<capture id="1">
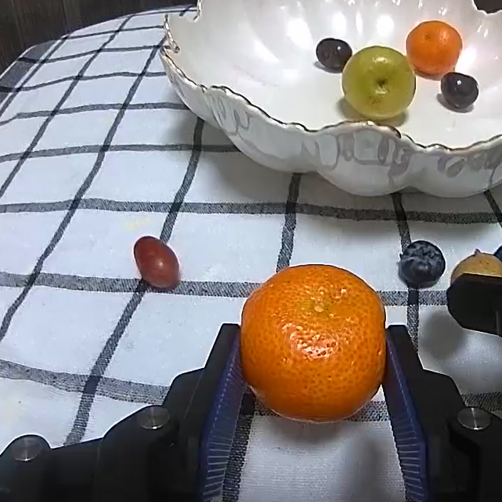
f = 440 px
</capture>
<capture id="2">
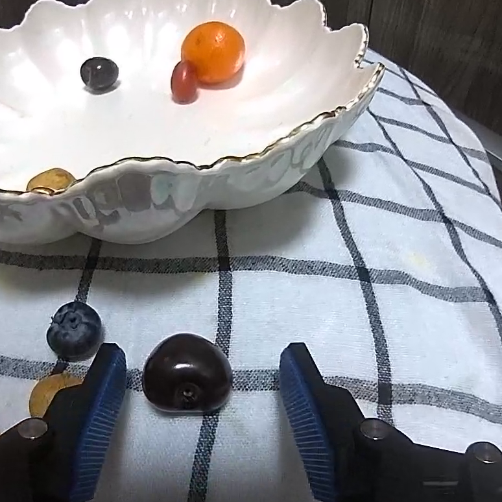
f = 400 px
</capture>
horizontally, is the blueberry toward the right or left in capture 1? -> right
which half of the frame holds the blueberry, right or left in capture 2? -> left
